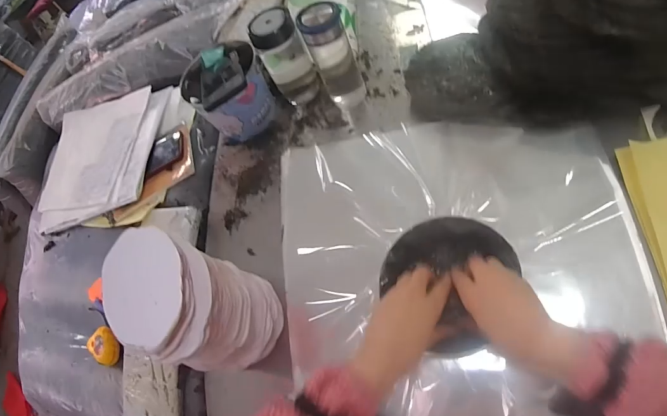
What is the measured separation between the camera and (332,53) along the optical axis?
555 millimetres

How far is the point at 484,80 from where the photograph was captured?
1.806ft

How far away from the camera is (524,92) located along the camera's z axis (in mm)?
501

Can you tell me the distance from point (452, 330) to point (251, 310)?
243 mm

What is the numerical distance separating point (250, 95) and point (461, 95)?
0.345m

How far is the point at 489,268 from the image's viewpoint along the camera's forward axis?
40.2 centimetres

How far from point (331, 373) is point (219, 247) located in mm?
353

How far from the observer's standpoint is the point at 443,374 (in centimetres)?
38.5

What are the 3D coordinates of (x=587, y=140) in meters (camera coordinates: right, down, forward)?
(0.395, -0.103, 0.511)

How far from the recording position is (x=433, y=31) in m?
0.697

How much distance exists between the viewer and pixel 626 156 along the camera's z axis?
1.471 feet

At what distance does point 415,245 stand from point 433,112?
0.227 m

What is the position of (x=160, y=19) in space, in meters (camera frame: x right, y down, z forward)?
(-0.527, -0.504, 0.938)

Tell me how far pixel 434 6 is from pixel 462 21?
7.3 cm

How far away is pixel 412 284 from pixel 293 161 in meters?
0.302

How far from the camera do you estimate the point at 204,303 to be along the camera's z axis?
1.234 ft

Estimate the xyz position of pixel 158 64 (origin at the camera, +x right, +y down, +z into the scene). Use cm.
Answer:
(-44.2, -32.5, 82.9)

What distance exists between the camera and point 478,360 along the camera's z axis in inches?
15.52
